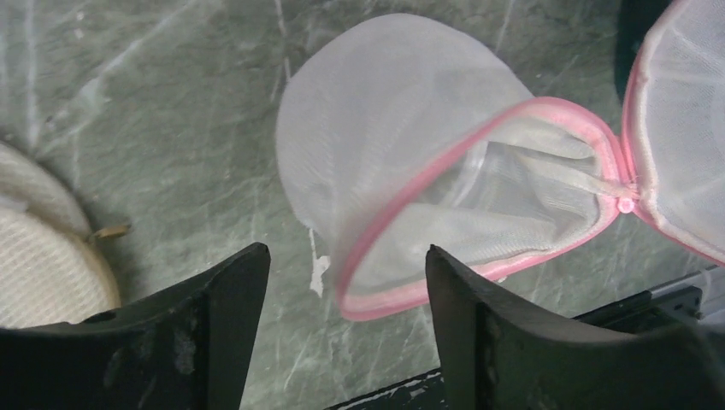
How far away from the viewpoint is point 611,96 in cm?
34.4

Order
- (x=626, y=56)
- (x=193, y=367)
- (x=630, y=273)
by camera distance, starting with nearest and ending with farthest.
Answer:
(x=193, y=367) → (x=626, y=56) → (x=630, y=273)

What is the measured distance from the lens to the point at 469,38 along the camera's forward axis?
27.8 cm

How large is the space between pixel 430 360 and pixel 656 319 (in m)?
0.285

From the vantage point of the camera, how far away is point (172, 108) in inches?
8.72

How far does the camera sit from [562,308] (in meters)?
0.385

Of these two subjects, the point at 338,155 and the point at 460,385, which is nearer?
the point at 460,385

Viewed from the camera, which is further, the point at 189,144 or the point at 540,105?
the point at 189,144

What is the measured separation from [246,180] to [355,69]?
0.105 metres

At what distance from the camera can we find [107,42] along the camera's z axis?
8.01 inches

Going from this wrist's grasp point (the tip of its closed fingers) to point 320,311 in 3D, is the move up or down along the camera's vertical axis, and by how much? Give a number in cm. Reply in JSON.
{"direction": "down", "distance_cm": 6.3}

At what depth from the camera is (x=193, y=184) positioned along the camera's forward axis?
235 mm

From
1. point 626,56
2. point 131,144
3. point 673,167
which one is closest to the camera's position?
point 673,167

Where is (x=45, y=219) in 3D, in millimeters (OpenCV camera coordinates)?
(-166, 6, 191)

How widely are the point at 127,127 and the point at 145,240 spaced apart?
2.75 inches

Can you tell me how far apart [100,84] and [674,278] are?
60.2 centimetres

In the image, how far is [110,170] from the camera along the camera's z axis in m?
0.217

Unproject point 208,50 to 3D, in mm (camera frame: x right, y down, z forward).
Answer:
(-93, -95, 222)

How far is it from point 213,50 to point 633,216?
0.432 metres

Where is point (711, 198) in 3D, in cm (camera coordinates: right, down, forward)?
(18.0, -0.5, 18.8)

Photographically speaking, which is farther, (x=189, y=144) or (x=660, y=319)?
(x=660, y=319)

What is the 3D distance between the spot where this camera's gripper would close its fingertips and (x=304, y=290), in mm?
141

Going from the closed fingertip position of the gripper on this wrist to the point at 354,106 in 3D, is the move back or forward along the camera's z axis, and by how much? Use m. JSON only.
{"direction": "forward", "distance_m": 0.098}

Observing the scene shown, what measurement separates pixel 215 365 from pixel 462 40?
269 mm

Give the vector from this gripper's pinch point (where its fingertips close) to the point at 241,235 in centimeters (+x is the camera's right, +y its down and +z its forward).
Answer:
(-7.6, 0.2, 10.3)

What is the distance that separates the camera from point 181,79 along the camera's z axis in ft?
0.722

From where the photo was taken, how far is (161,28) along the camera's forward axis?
21.1 cm
